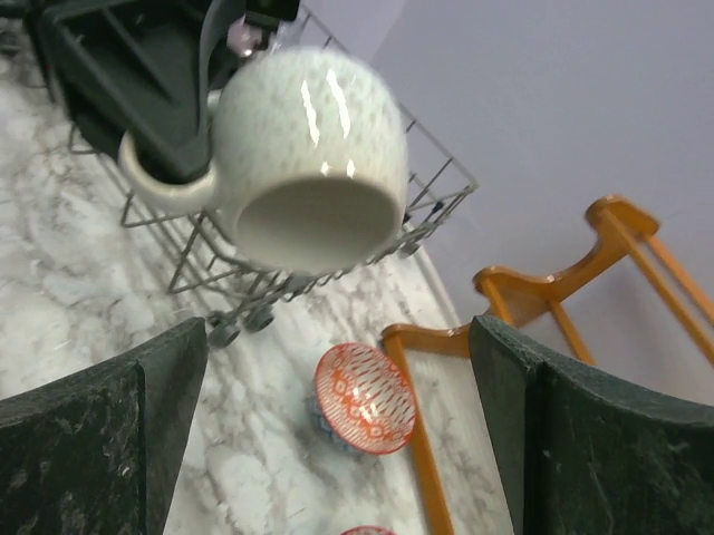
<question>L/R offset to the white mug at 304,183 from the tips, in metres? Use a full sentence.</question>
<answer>The lateral offset of the white mug at 304,183 from the gripper fingertips is 0.014 metres to the left.</answer>
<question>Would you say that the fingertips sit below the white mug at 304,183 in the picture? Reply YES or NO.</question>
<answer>YES.</answer>
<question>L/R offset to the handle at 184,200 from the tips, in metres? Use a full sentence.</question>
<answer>The lateral offset of the handle at 184,200 from the gripper fingertips is 0.066 metres to the left.</answer>
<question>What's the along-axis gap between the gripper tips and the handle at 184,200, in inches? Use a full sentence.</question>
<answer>Moving straight along its axis, the tool tip reaches the level of the handle at 184,200 after 2.4 inches.</answer>
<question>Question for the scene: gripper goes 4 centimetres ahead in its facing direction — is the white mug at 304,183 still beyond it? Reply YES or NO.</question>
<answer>YES.</answer>
